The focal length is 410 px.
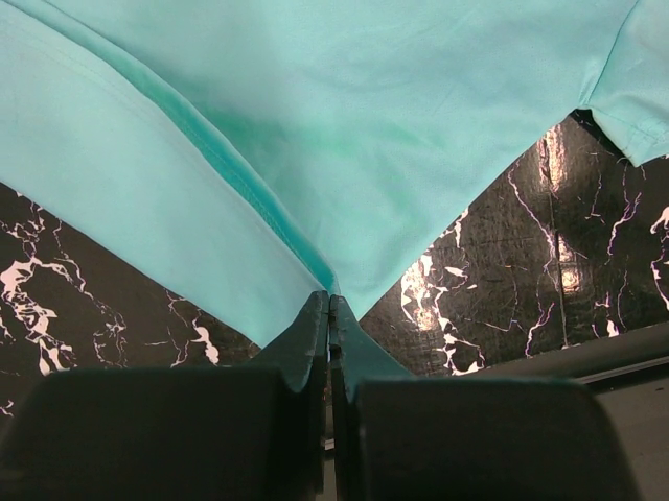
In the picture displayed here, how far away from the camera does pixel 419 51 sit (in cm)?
22.9

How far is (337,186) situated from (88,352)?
0.20m

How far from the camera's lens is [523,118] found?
0.24 metres

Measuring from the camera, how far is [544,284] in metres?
0.27

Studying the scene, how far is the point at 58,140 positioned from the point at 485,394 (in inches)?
10.48

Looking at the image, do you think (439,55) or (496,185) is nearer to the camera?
(439,55)

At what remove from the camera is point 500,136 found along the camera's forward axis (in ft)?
0.78

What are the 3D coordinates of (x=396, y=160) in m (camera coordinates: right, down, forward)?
(0.036, -0.057, 0.245)

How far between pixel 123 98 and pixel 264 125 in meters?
0.08

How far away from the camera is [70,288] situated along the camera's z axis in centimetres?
26.4

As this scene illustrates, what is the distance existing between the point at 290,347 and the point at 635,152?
0.26 metres

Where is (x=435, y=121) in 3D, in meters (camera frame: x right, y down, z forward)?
(0.058, -0.078, 0.237)

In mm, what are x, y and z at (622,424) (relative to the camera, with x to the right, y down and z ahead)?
(214, 127, 301)

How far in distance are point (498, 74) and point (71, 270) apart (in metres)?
0.29

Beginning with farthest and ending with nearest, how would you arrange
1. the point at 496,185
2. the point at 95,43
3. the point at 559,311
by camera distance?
the point at 559,311, the point at 496,185, the point at 95,43

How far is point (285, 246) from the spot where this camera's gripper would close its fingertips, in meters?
0.07

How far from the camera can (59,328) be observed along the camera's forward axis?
271 millimetres

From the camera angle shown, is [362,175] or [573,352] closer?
[362,175]

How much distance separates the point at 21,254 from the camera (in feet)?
0.84

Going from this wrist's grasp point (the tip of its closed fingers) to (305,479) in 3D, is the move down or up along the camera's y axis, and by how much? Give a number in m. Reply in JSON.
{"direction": "down", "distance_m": 0.018}

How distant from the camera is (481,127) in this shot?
0.24 m

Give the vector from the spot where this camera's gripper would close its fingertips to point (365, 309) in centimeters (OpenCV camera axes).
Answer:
(2.1, 1.7, 11.9)

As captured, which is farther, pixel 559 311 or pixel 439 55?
pixel 559 311

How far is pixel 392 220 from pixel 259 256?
86 mm

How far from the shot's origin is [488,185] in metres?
0.25

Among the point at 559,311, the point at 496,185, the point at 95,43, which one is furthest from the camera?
the point at 559,311

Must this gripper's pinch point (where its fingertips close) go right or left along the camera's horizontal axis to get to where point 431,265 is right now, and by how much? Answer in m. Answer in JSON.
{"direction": "right", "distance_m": 0.064}
